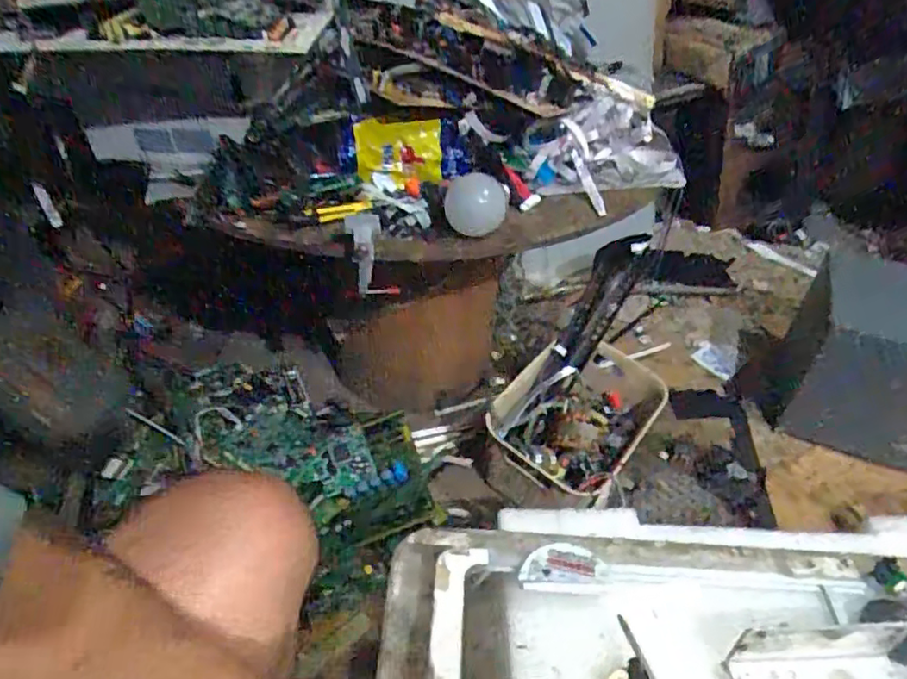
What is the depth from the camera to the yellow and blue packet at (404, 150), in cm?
71.2
